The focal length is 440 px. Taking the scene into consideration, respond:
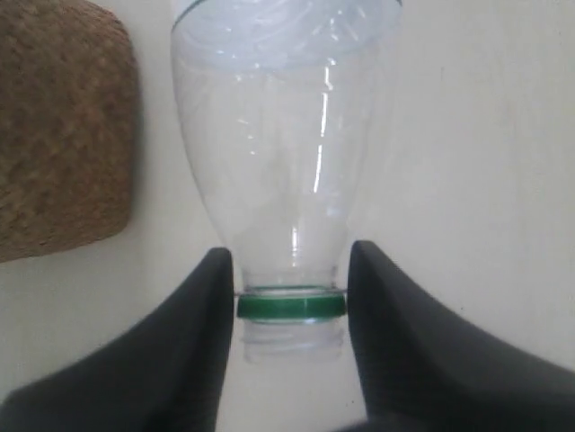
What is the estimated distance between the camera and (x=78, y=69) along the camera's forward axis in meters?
0.28

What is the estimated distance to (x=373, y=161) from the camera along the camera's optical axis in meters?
0.29

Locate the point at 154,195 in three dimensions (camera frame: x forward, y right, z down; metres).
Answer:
(0.360, -0.106, 0.000)

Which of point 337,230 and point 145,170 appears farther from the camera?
point 145,170

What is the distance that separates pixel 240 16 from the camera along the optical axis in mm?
321

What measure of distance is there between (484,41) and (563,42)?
3.9cm

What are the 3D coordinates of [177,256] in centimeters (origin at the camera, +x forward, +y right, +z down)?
(35.2, -8.6, 4.8)

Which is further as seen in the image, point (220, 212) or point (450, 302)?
point (220, 212)

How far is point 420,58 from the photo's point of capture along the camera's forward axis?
0.27 m

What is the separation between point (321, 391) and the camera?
30.2cm

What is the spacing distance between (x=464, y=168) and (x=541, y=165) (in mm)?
39

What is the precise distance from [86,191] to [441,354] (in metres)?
0.28

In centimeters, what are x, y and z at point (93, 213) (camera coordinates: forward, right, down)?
(32.2, -13.9, 1.3)

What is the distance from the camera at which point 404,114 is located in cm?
27.6

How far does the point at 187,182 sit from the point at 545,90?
246 mm

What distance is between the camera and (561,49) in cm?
24.1

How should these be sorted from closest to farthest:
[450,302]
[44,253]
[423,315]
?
[423,315] < [450,302] < [44,253]

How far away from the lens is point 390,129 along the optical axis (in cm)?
28.0

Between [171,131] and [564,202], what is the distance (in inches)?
10.68

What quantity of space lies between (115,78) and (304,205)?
15.9 cm

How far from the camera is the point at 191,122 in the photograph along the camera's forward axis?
0.34m

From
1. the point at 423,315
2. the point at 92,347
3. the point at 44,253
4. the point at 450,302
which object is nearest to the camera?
the point at 423,315

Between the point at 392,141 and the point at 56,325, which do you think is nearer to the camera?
the point at 392,141
